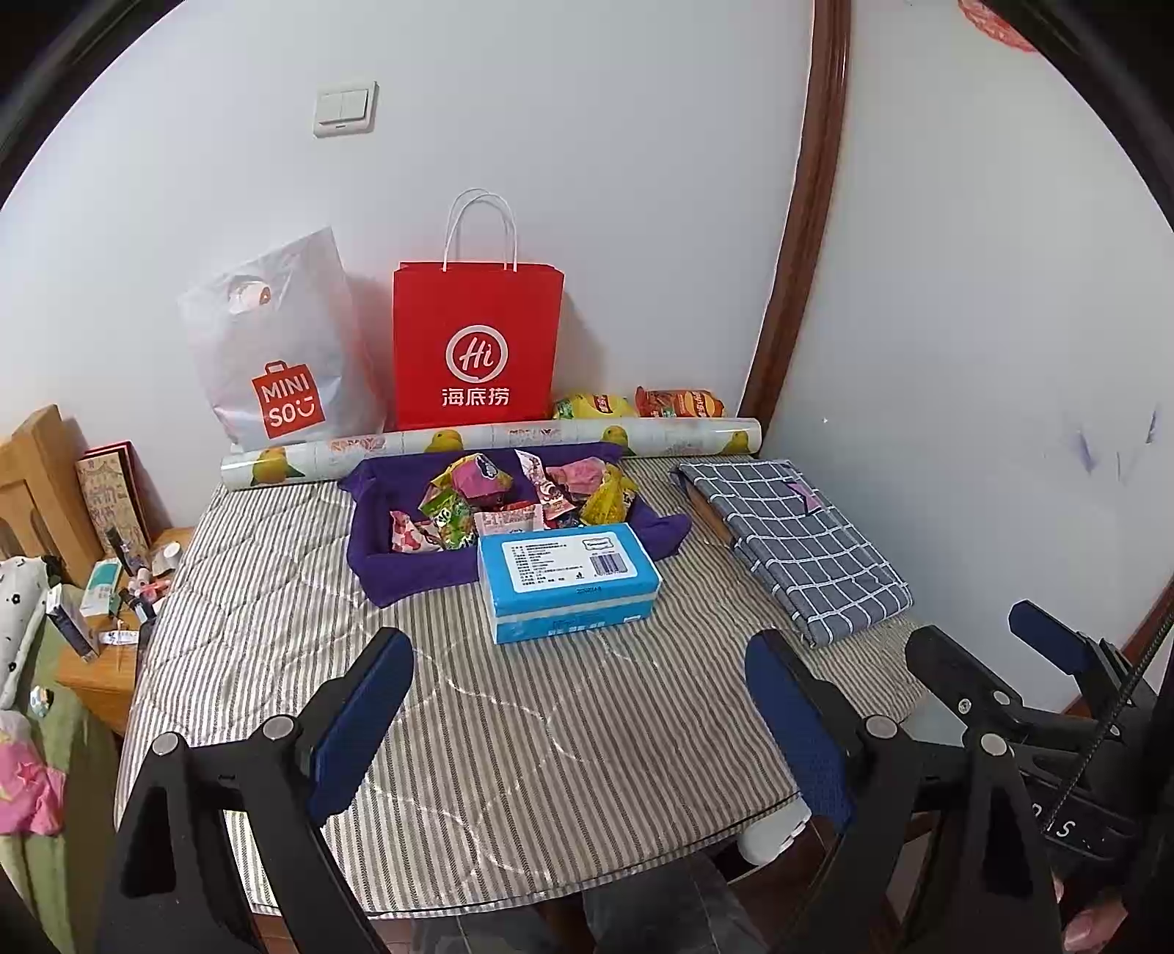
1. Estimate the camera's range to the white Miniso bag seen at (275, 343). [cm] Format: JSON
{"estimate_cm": 43.3}
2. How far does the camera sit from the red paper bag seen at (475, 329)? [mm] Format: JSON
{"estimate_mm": 551}
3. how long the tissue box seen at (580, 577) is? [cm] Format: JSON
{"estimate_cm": 15.8}
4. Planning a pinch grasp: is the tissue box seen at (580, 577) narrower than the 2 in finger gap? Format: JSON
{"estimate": false}
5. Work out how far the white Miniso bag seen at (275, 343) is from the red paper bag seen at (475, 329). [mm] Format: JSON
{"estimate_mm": 265}
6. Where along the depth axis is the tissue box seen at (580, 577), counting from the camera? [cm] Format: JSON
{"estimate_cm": 39.3}
